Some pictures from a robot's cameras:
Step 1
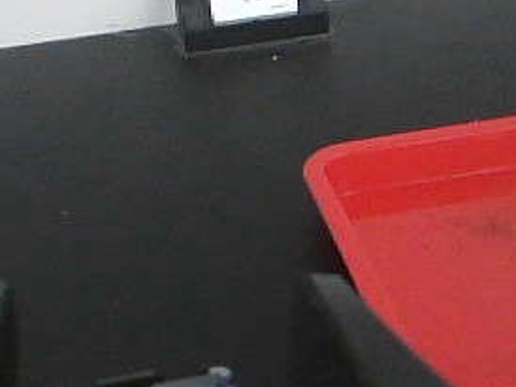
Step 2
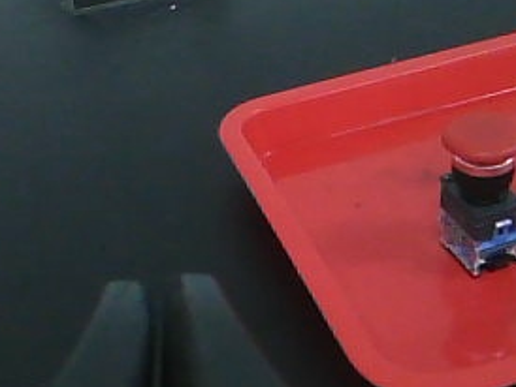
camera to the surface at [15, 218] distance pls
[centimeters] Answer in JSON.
{"estimate_cm": 56.7}
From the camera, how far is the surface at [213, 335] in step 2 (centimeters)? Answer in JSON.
{"estimate_cm": 10.2}
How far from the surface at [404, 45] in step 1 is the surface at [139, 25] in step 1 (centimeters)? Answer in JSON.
{"estimate_cm": 28.2}
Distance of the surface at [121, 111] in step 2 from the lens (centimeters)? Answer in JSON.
{"estimate_cm": 66.0}
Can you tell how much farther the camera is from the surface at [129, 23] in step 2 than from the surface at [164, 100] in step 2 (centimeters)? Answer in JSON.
{"estimate_cm": 11.4}
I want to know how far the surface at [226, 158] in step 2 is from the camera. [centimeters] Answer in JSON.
{"estimate_cm": 59.8}
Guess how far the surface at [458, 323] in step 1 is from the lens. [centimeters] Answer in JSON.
{"estimate_cm": 54.7}
